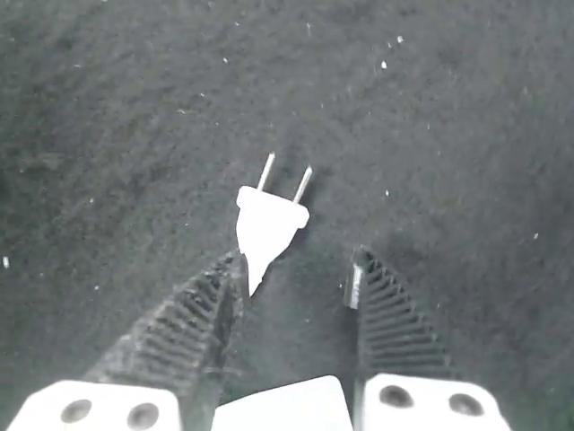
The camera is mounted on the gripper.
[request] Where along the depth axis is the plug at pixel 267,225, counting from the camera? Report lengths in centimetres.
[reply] 14.2 centimetres from the camera.
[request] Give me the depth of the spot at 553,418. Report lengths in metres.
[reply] 0.155 metres or so.
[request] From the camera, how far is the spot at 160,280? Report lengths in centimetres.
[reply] 14.7 centimetres, roughly.
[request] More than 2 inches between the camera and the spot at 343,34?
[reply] yes
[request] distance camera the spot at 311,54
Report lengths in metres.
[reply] 0.140 metres.
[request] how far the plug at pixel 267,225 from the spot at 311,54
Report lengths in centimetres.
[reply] My estimate is 6.1 centimetres.
